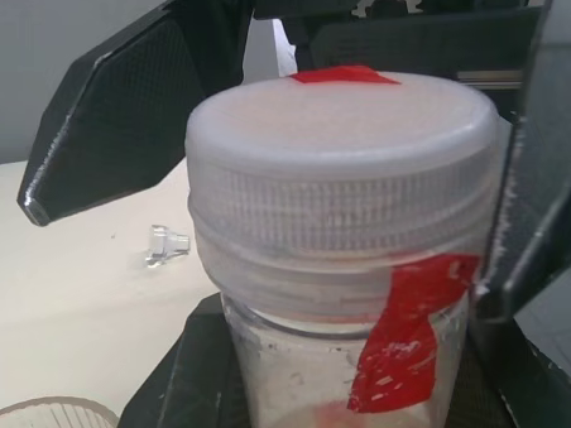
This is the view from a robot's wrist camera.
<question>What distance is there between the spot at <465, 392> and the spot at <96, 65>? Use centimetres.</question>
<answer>~7.5 centimetres</answer>
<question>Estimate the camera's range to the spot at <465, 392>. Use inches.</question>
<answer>~2.5 inches</answer>
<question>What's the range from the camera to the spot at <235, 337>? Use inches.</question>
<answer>~2.5 inches</answer>
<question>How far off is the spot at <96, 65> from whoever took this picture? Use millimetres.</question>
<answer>~84 millimetres</answer>
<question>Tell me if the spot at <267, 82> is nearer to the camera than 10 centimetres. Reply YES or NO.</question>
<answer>YES</answer>
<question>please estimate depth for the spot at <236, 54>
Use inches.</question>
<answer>~4.6 inches</answer>
